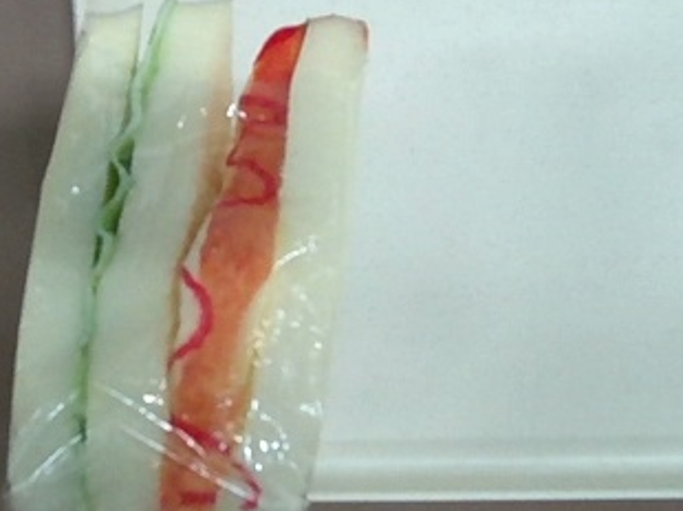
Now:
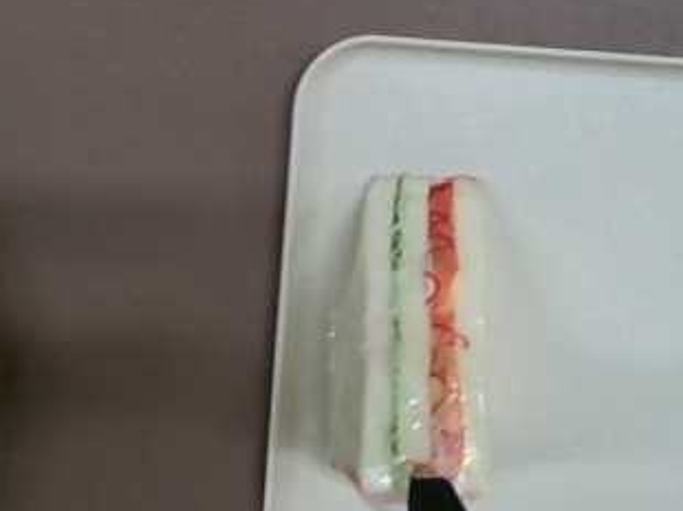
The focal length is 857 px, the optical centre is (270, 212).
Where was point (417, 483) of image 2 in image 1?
on the gripper
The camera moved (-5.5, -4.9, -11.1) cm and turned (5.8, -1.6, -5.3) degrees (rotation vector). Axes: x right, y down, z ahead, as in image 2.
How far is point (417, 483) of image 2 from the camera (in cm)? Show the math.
In image 1: it moves with the camera, so can't triangulate
Depth by eye ≈ 13.9 cm
